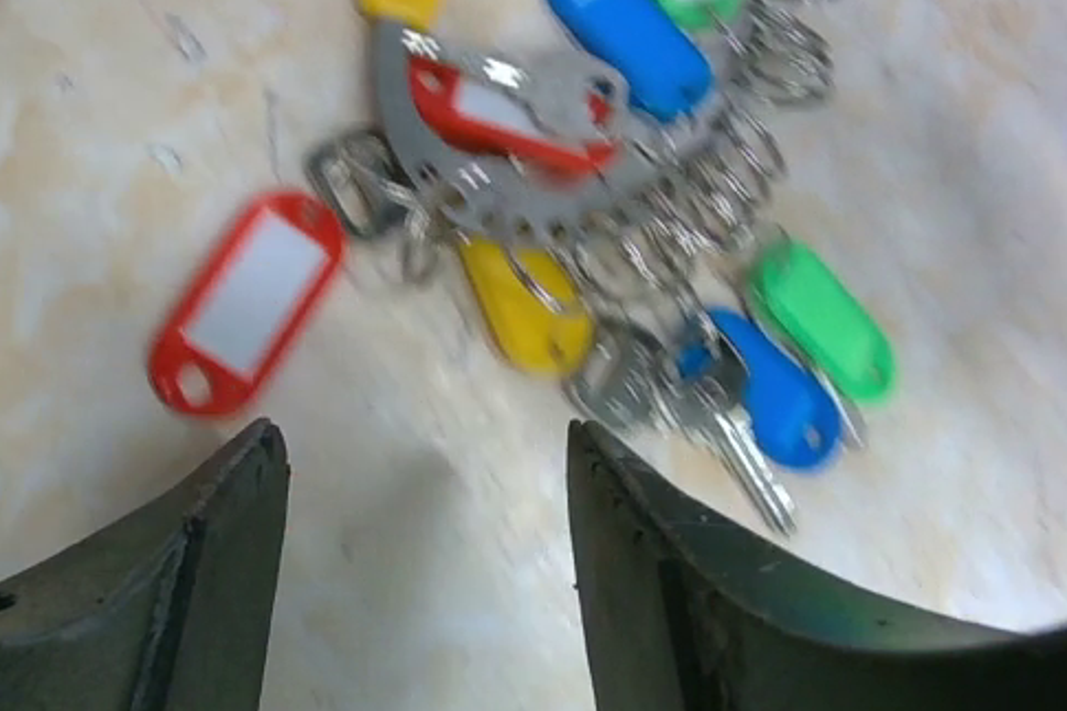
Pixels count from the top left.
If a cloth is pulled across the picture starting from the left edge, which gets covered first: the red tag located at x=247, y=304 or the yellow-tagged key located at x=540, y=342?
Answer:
the red tag
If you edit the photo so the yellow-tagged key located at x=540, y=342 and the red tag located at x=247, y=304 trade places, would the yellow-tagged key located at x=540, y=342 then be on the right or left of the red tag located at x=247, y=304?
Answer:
left
